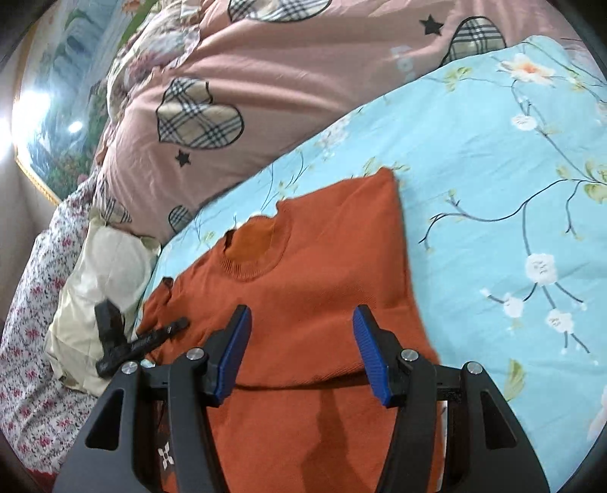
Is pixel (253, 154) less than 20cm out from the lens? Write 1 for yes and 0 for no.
0
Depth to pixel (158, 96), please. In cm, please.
About 33.6cm from the camera.
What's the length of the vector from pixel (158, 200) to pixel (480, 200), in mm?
~670mm
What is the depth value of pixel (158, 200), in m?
It's 0.536m away.
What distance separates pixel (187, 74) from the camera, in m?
Around 0.316m.
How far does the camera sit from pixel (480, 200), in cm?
Roughly 15.8cm from the viewpoint.
